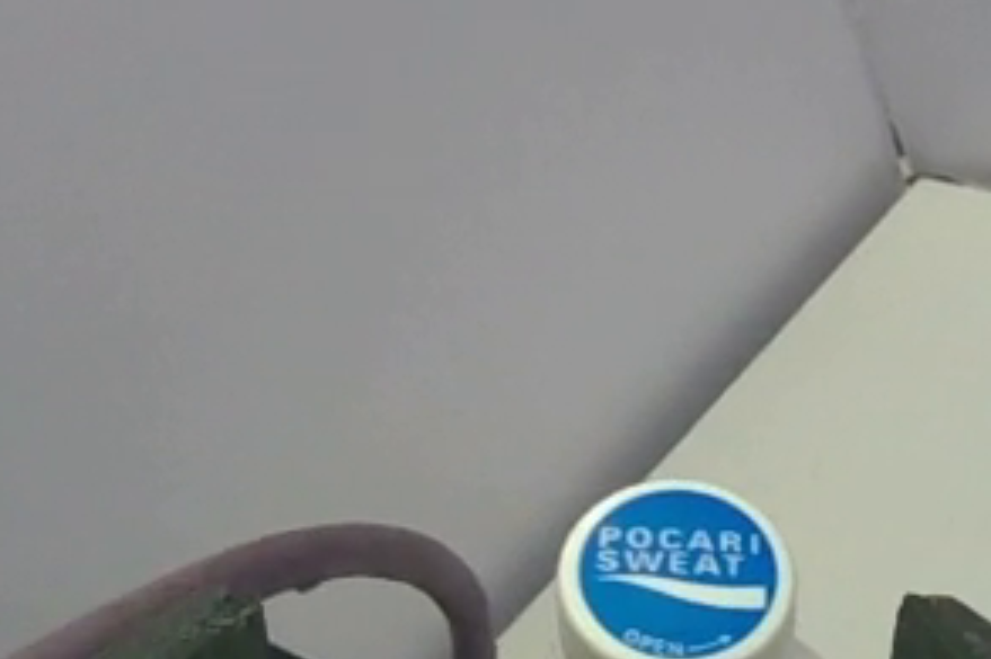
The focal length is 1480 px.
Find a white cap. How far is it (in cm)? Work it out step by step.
Position in the image: (678, 562)
Edge pixels: (556, 626), (789, 626)
Size in the image = 789 - 556 = 233 px
True size ≈ 2.8 cm
Distance from the camera = focal length × true size / size in the image = 1480 × 2.8 / 233 = 17.8 cm
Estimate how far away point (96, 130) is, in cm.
62.6
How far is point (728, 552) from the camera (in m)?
0.18
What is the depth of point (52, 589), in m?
0.67
